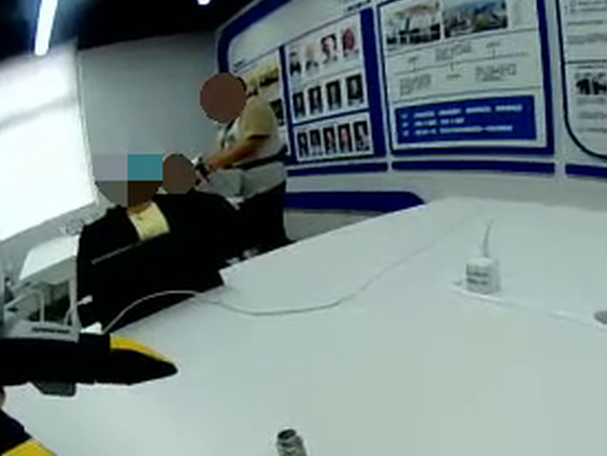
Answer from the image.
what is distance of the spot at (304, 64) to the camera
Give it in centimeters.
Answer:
366.8 centimeters or so.
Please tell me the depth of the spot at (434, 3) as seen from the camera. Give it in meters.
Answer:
Depth: 2.500 meters.
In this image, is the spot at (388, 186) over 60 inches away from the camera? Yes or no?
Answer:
yes
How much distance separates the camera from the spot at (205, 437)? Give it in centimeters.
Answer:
Roughly 35.4 centimeters from the viewpoint.
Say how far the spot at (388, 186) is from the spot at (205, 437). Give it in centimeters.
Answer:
298.0 centimeters or so.
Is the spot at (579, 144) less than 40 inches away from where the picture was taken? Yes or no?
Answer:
no
